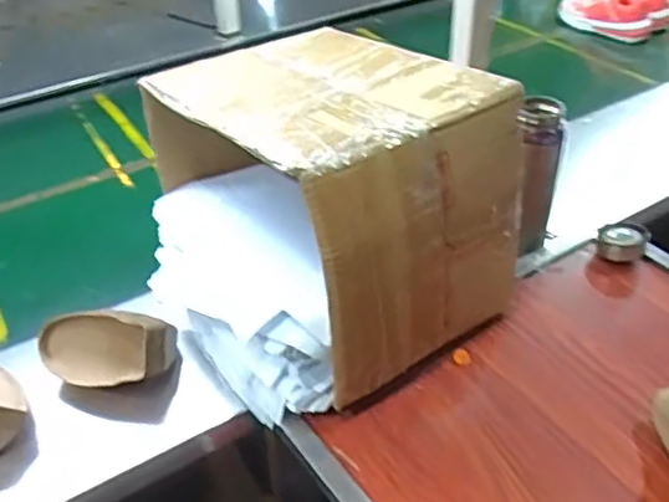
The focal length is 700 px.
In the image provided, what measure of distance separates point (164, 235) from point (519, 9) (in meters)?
1.631

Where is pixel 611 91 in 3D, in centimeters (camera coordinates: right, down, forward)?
(69.1, -39.9, 174.8)

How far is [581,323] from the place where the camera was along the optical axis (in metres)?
0.880

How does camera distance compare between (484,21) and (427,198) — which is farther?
(484,21)

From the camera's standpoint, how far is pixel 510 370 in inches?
32.39

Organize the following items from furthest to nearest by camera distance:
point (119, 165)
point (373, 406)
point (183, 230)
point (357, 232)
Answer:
point (119, 165), point (183, 230), point (373, 406), point (357, 232)

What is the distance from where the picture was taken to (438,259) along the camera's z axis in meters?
0.726

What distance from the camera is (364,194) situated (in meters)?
0.640

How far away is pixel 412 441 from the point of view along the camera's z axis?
748 millimetres

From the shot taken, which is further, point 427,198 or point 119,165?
point 119,165

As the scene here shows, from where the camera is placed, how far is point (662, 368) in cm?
80.4

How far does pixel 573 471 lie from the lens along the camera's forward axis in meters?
0.717

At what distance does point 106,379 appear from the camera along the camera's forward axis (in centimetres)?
80.9

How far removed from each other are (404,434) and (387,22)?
3.978ft

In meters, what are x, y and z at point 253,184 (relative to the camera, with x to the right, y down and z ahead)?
(-0.110, -0.090, 0.943)

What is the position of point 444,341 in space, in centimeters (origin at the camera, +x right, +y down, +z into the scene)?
(12.6, 10.3, 80.2)

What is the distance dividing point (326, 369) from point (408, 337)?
9.4cm

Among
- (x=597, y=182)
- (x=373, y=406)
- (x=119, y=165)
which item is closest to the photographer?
(x=373, y=406)

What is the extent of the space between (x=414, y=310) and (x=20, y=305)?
0.612 m

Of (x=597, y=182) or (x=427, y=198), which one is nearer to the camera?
(x=427, y=198)

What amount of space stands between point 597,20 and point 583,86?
15.7 centimetres

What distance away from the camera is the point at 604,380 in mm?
807

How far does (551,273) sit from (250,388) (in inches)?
17.36
